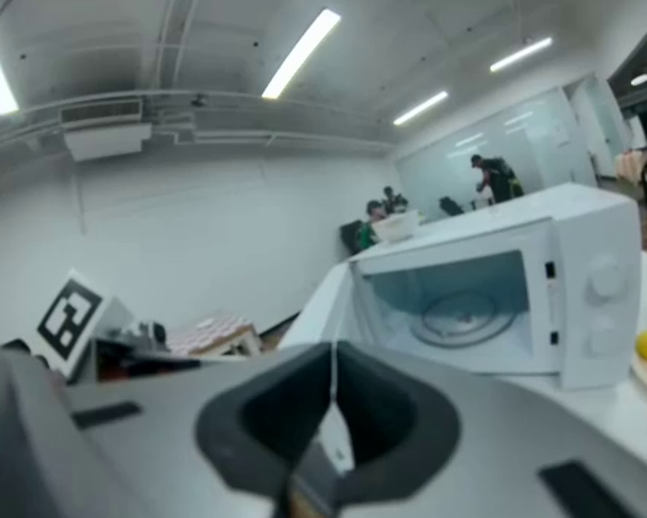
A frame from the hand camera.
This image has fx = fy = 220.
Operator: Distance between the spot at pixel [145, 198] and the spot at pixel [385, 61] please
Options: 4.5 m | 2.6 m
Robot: 4.5 m
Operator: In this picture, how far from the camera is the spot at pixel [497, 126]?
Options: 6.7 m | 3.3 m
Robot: 3.3 m
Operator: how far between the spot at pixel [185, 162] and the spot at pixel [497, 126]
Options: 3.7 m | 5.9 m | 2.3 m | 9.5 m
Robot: 5.9 m
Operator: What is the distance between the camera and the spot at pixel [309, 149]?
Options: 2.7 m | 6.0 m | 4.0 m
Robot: 4.0 m
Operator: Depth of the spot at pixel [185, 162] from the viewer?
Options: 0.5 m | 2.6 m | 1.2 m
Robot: 2.6 m
